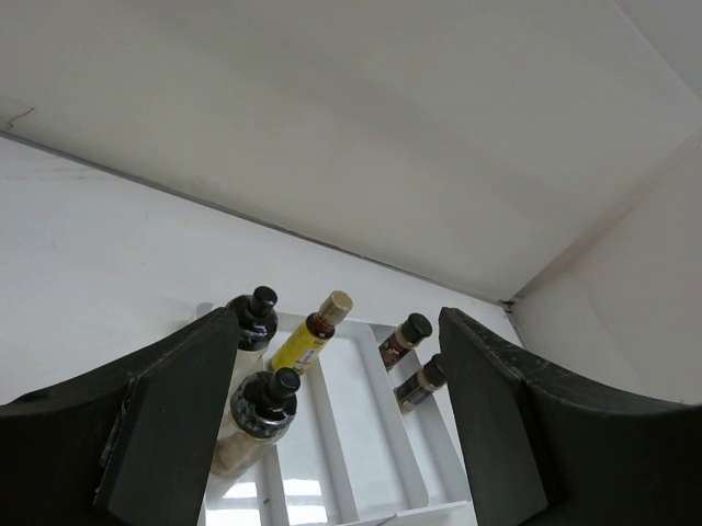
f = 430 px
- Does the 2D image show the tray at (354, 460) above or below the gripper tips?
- below
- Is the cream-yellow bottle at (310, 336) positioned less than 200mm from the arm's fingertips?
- nope
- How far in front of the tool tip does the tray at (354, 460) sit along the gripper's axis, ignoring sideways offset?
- 65mm
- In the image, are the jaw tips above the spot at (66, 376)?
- yep
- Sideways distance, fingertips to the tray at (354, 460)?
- right by 7mm
